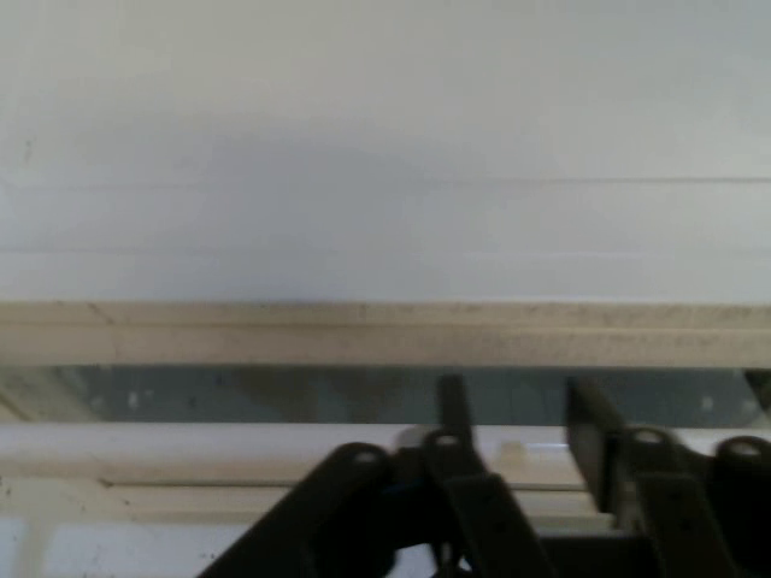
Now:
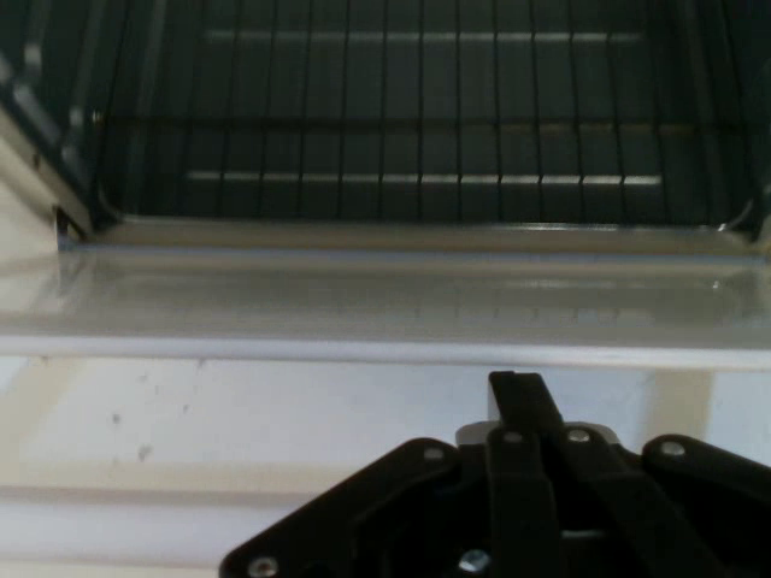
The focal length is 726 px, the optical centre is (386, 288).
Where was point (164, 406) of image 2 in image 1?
out of view
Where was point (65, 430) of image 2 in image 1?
out of view
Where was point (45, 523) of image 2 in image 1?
out of view
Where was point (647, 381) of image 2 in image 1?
out of view
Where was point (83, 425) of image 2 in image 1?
out of view
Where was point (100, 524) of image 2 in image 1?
out of view
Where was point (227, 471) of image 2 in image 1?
out of view
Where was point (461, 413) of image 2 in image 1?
out of view
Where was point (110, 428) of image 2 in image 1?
out of view
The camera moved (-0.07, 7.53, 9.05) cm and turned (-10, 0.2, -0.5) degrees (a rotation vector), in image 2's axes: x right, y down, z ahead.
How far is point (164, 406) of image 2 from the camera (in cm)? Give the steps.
Same point in image 1: out of view, so can't triangulate
Estimated depth ~ 43.6 cm
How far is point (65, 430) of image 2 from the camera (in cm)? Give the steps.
Same point in image 1: out of view, so can't triangulate
Estimated depth ~ 43.2 cm
